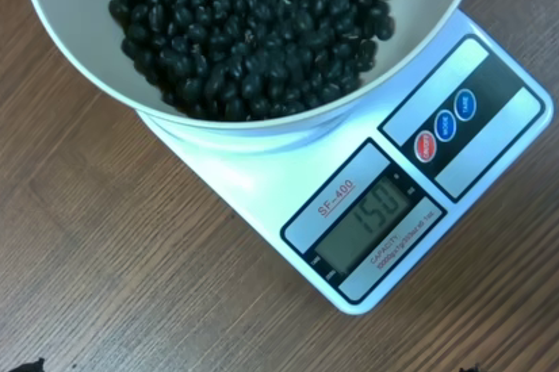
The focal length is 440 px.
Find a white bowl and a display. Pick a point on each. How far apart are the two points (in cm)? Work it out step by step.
White bowl: at (81, 26), depth ≈ 17.8 cm
Display: at (367, 222), depth ≈ 22.3 cm
Gap across the image ≈ 14.9 cm
Depth gap = 22.3 − 17.8 = 4.5 cm
Total distance = √(gap across the image² + depth gap²) = √(14.9² + 4.5²) = 15.6 cm
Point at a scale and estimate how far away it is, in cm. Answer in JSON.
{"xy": [352, 200], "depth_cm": 22.3}
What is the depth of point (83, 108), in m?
0.26
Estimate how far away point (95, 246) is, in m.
0.26
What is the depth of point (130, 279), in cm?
25.4
